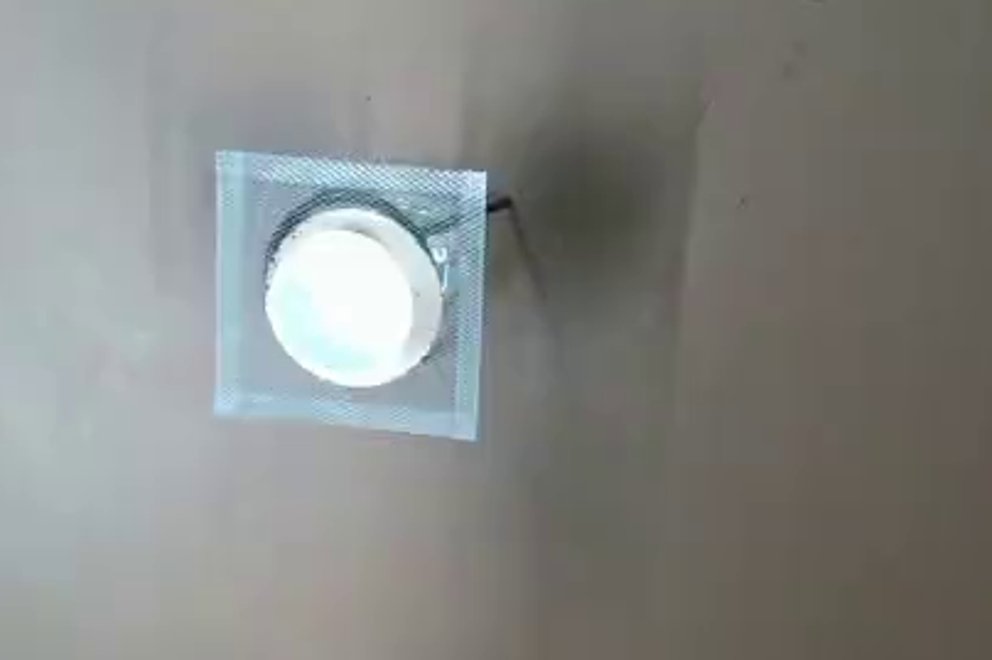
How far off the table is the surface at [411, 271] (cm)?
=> 13.7
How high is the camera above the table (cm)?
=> 56.5
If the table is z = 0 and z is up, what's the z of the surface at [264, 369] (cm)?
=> 13.3
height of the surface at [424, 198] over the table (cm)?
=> 13.1
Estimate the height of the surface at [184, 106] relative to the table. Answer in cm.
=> 0.0
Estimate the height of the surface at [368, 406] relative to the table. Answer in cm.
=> 13.2
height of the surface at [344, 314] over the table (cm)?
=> 14.9
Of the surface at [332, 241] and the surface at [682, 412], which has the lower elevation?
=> surface at [682, 412]
